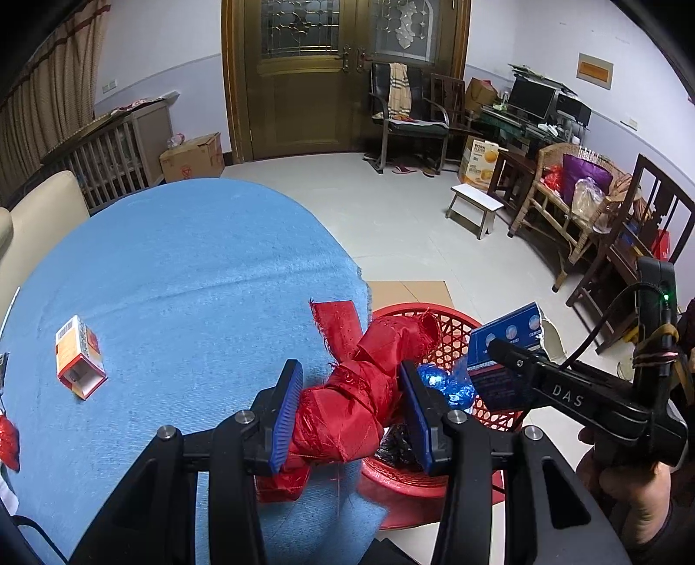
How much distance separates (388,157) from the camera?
226.6 cm

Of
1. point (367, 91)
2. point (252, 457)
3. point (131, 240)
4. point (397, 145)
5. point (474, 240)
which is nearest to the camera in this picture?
point (252, 457)

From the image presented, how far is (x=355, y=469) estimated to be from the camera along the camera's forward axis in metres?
0.179

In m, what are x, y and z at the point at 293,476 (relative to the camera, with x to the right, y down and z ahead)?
(-0.021, 0.072, 0.088)

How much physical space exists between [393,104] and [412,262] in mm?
1641

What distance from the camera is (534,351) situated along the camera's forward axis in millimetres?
145

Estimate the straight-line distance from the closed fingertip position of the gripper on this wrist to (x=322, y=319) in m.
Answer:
0.033

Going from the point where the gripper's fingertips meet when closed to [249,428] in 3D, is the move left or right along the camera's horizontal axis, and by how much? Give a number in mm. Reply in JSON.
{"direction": "left", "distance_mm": 29}

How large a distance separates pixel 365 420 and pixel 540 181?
1785 mm

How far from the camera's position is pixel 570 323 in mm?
1037

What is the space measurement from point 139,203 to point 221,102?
201.7 cm

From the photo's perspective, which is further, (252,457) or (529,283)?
(529,283)

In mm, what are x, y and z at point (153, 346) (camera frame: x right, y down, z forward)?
(-211, 53, 232)

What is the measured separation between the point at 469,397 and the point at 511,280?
3.986ft

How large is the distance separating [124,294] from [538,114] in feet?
8.701

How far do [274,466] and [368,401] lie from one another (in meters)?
0.051

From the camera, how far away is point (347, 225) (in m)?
1.480

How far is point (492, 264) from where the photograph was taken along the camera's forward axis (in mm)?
1311

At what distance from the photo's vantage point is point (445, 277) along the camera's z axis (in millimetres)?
1224

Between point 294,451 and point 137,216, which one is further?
point 137,216

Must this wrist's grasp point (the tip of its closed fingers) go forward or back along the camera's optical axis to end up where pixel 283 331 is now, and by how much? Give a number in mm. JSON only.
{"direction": "forward", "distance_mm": 125}

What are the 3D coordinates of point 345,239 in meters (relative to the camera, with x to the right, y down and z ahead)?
(-0.007, -0.305, 1.383)

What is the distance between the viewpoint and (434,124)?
1.713 meters

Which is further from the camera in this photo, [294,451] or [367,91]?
[367,91]

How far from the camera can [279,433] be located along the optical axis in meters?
0.074

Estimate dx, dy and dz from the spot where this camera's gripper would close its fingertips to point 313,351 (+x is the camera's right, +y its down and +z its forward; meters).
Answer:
(-0.030, 0.015, 0.110)

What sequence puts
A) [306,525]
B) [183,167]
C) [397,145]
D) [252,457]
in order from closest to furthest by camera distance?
[252,457] → [306,525] → [183,167] → [397,145]
